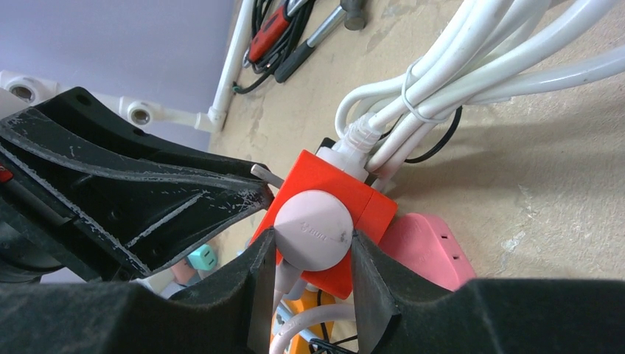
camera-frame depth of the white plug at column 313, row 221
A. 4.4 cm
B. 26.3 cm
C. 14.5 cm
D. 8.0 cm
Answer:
C
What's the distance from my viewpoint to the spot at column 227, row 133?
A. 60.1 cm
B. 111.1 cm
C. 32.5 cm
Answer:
A
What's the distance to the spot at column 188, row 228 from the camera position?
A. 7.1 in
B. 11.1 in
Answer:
A
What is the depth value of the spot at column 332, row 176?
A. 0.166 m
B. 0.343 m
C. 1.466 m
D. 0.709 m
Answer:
A
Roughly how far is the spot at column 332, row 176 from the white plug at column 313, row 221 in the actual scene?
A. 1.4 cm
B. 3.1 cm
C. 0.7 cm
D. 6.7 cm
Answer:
B
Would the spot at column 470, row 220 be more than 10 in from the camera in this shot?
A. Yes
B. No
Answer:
B
